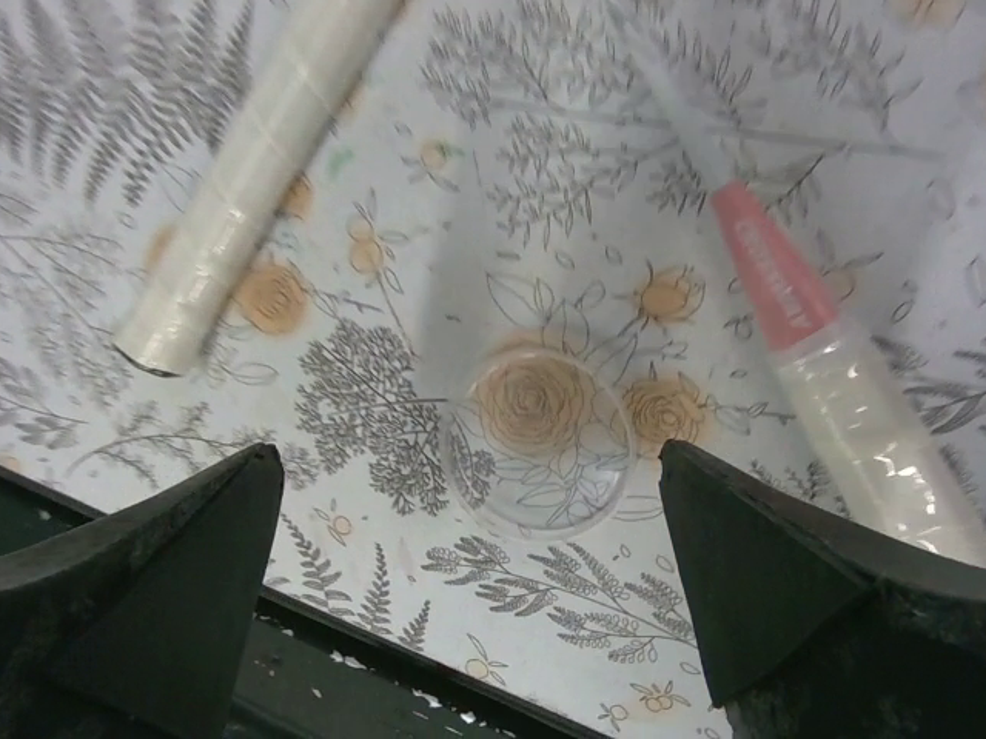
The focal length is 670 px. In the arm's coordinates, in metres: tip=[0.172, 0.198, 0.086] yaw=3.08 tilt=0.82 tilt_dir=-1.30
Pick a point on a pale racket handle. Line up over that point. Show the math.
Pale racket handle: at (333, 31)
Going straight down, the gripper lands at: (550, 407)
Gap right in the picture: about -0.067 m
Gap up in the picture: about 0.122 m
Picture right, in the arm's axes = (cos(yaw), sin(yaw)) = (cos(3.08), sin(3.08)) = (-0.998, 0.062)
Picture up, in the arm's axes = (-sin(yaw), cos(yaw)) = (-0.062, -0.998)
Move = gap right * picture right + gap up * picture up = -0.067 * (-0.998, 0.062) + 0.122 * (-0.062, -0.998) = (0.059, -0.126) m
Target = tip + move = (0.172, 0.198) + (0.059, -0.126) = (0.231, 0.072) m
Distance to move = sqrt(0.059^2 + (-0.126)^2) = 0.139 m
Lined up already (within 0.02 m)? 0.139 >= 0.02, so no
